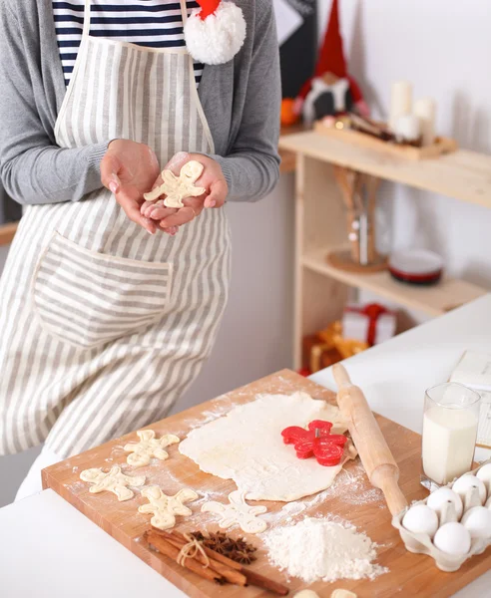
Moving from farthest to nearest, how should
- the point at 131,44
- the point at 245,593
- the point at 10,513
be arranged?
the point at 131,44 > the point at 10,513 > the point at 245,593

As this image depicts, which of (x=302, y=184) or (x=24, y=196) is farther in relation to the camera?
(x=302, y=184)

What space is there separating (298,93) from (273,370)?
92cm

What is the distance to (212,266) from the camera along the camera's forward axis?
4.43 ft

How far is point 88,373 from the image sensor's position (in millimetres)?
1288

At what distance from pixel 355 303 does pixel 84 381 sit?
1472 mm

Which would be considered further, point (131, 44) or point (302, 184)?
point (302, 184)

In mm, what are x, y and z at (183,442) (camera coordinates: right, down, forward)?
(-88, 202, 1116)

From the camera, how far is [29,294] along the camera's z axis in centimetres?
128

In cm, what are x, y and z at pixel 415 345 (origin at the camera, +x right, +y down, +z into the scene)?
(31, 8, 145)

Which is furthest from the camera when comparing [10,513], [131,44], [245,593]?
[131,44]

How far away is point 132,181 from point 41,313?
271mm

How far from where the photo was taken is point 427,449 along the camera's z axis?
103cm

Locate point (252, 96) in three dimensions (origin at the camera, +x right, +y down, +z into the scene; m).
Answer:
(0.01, -0.34, 1.31)

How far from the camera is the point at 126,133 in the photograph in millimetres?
1230

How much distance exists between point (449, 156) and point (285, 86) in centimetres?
66

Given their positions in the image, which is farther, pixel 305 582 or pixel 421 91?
pixel 421 91

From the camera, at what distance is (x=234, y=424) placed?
1164 millimetres

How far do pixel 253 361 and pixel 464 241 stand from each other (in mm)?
795

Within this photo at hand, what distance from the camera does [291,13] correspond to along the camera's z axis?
239cm

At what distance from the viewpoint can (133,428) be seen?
4.24 ft

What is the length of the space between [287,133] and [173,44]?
1264mm

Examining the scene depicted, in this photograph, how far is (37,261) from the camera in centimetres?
126
